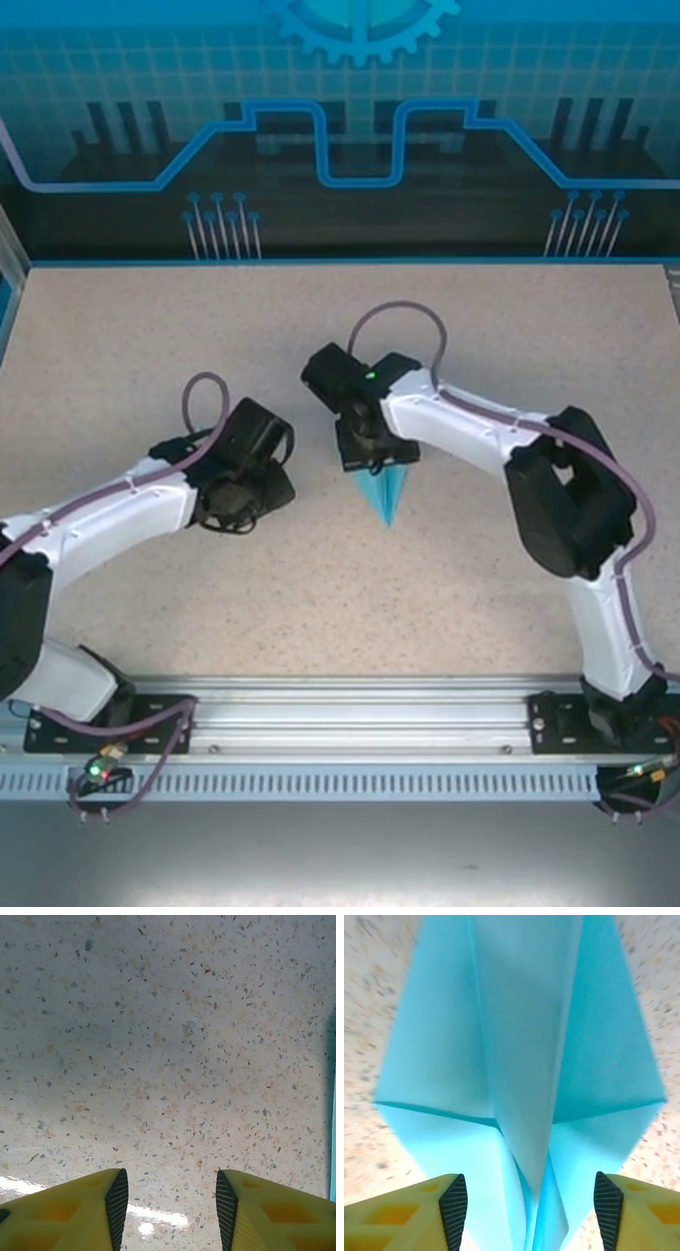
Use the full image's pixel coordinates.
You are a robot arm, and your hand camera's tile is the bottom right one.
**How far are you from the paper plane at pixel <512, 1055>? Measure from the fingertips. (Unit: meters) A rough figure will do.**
0.06 m.

